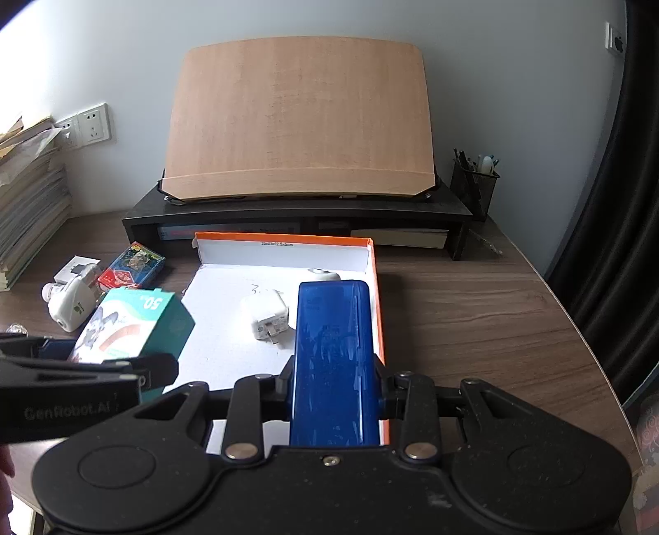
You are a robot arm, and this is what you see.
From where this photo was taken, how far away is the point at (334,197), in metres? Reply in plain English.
Roughly 0.389 m from the viewpoint.
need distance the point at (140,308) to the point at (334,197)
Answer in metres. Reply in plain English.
About 0.290 m, straight-line.
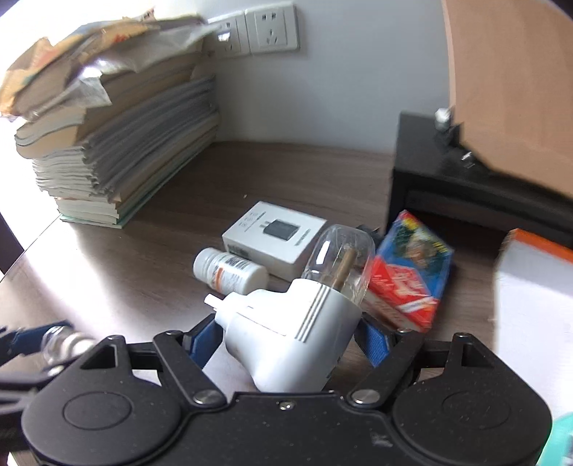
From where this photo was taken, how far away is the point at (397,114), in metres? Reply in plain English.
Roughly 0.362 m from the viewpoint.
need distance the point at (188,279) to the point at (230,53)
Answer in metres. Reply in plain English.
About 0.391 m, straight-line.
